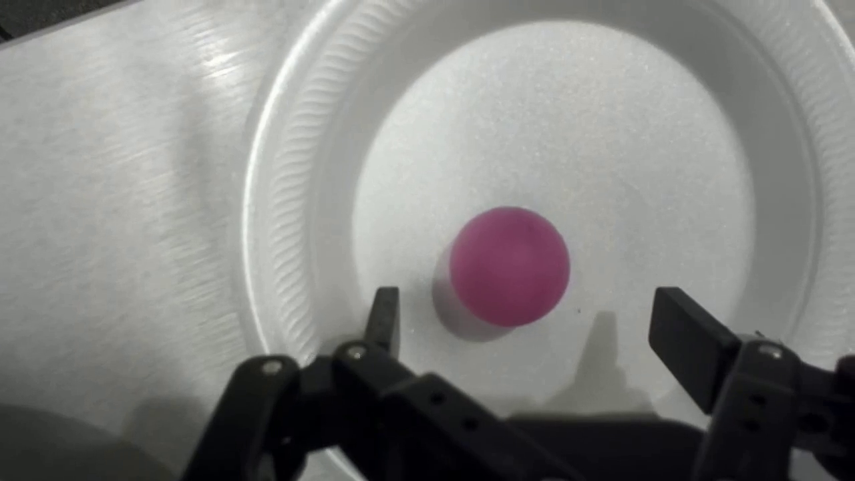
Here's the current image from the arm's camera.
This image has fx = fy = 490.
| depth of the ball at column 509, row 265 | 0.148 m |
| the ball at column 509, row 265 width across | 0.038 m |
